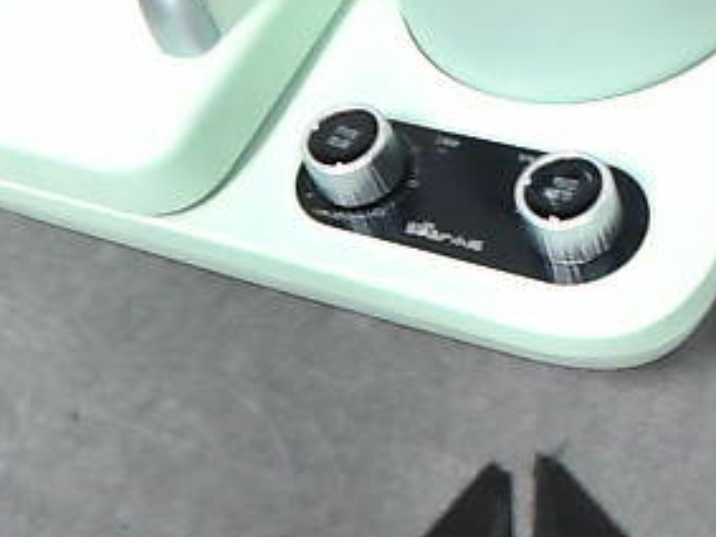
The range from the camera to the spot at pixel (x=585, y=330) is 35.6 cm.
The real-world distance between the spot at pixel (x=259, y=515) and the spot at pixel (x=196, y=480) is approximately 3.1 cm.
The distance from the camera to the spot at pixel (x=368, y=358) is 44.0 cm.
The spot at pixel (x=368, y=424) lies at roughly 42.3 cm from the camera.
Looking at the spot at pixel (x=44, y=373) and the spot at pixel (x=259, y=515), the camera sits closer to the spot at pixel (x=259, y=515).
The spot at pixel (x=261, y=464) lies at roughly 42.9 cm from the camera.
